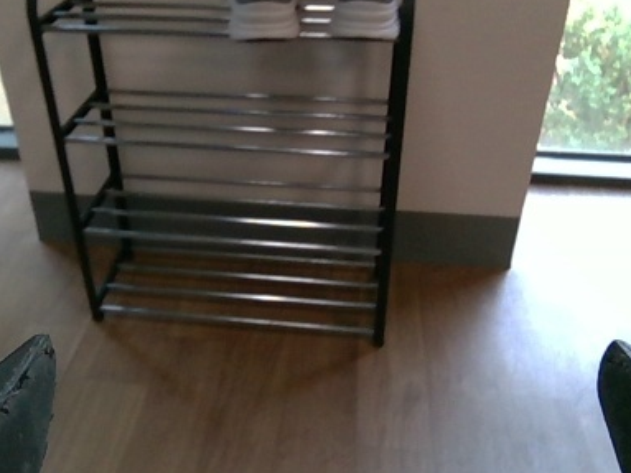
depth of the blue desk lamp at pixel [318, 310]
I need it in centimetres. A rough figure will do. no blue desk lamp in view
Can you tell me whether the surface at [569, 178] or the surface at [249, 338] is closer to the camera? the surface at [249, 338]
